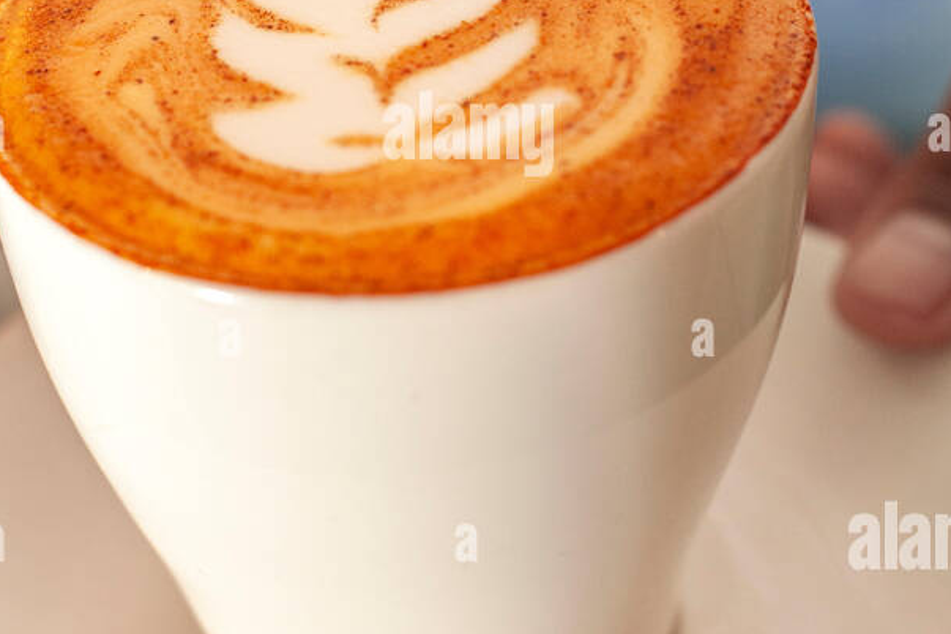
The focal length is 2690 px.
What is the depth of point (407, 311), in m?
0.27
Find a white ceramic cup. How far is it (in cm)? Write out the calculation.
Pixel: (425, 473)
Opposite edges: (122, 500), (734, 442)
Span in pixels = √((734 - 122)² + (500 - 442)²) = 615 px
Real span ≈ 6.6 cm
Distance = focal length × real span / span in pixels = 2690 × 6.6 / 615 = 28.9 cm
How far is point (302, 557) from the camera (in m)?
0.29
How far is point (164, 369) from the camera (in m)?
0.28
